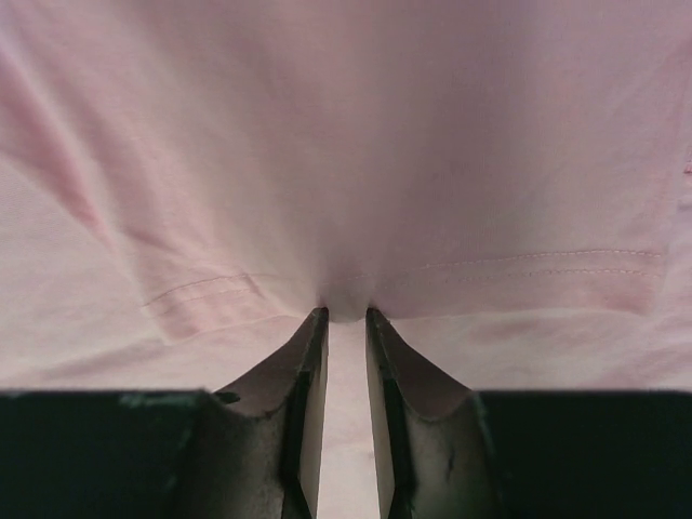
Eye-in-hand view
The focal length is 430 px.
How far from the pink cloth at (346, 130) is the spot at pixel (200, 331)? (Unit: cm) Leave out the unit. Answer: 10.4
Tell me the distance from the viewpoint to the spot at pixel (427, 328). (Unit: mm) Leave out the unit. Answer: 161
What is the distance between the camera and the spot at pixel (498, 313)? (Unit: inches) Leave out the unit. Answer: 6.0
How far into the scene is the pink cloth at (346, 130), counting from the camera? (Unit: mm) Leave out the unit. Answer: 117
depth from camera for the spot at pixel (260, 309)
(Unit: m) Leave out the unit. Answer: 0.165
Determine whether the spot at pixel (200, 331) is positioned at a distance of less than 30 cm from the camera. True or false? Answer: True
